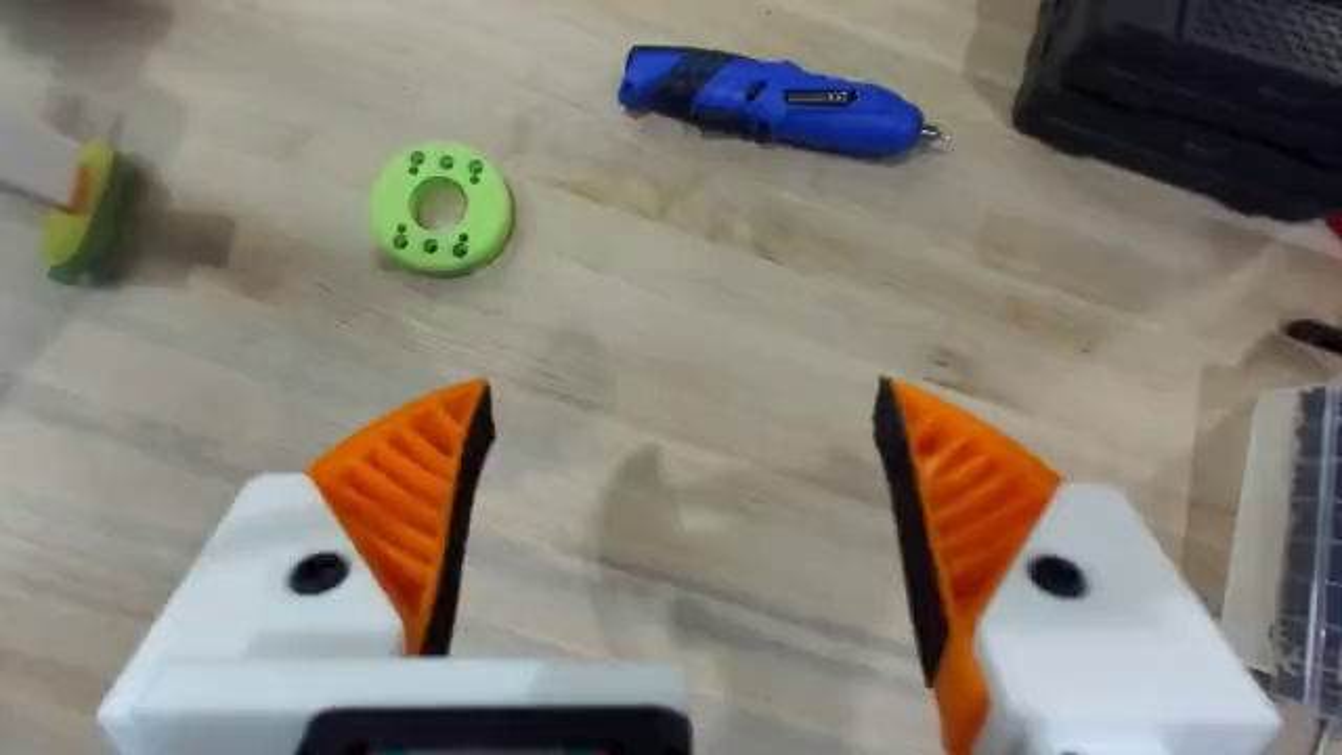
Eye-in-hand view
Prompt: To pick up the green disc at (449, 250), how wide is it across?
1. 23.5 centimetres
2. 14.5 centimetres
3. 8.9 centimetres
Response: 3.

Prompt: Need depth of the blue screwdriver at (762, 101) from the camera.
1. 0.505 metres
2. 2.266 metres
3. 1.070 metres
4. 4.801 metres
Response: 1.

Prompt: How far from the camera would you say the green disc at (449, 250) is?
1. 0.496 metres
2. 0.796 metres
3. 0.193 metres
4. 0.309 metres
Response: 1.

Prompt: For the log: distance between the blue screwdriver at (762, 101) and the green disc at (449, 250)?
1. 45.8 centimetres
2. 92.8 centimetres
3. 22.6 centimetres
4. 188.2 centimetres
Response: 3.

